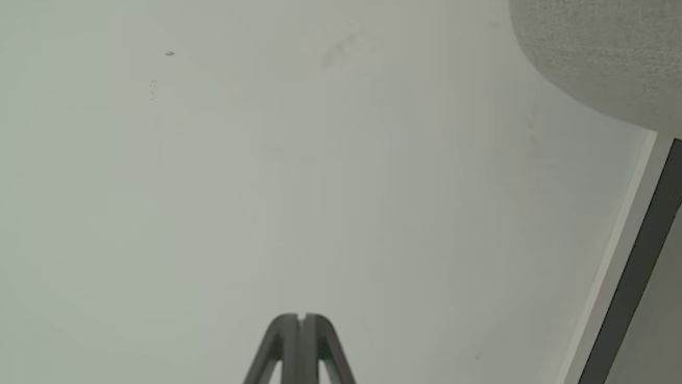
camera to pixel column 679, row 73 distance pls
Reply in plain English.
Seen from the camera, pixel column 679, row 73 lies at a depth of 10.0 in.
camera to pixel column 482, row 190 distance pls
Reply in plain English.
Seen from the camera, pixel column 482, row 190 lies at a depth of 23.5 in.
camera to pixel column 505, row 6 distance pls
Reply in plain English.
Seen from the camera, pixel column 505, row 6 lies at a depth of 21.7 in.
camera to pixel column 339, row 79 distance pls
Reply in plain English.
Seen from the camera, pixel column 339, row 79 lies at a depth of 21.5 in.
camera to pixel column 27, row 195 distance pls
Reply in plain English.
Seen from the camera, pixel column 27, row 195 lies at a depth of 20.8 in.
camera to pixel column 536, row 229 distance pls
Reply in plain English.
Seen from the camera, pixel column 536, row 229 lies at a depth of 24.4 in.
